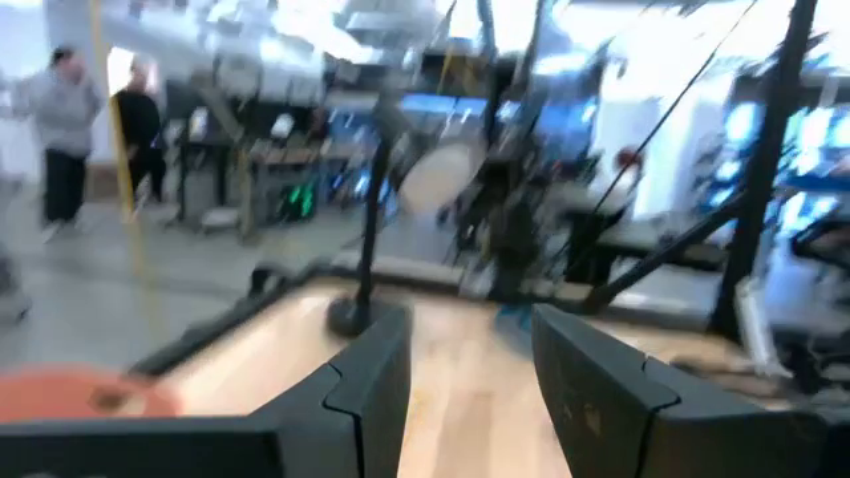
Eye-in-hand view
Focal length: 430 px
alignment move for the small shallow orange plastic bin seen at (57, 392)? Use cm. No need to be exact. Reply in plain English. The planar move that aligns the end effector with the small shallow orange plastic bin is 28 centimeters left and 15 centimeters down.
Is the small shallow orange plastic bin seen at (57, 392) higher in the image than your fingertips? No.
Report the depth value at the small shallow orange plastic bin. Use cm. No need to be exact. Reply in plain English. The distance between the lens and the small shallow orange plastic bin is 31 centimeters.
